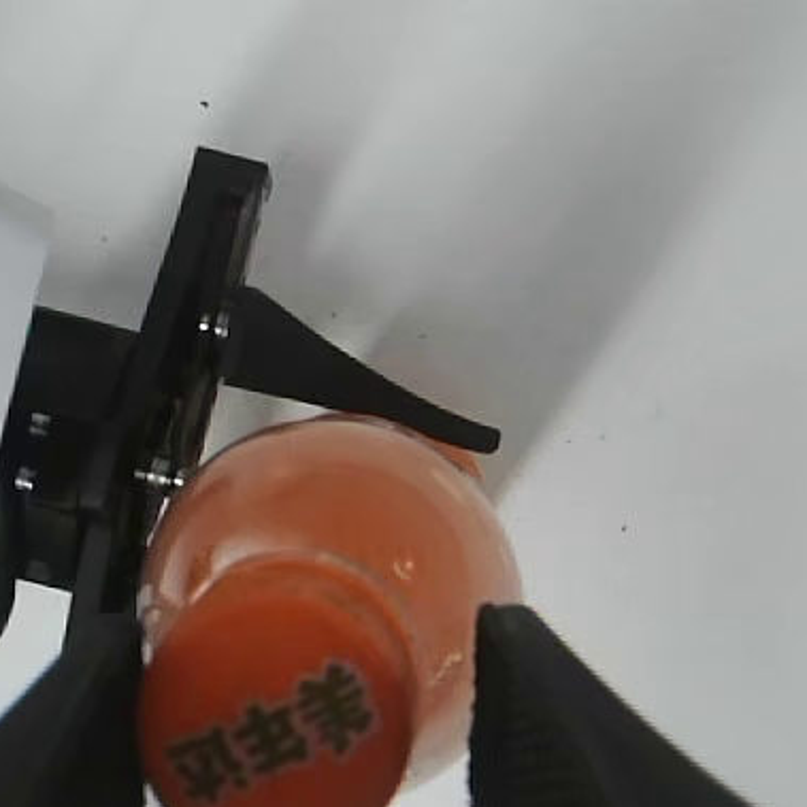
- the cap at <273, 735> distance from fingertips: 17 mm
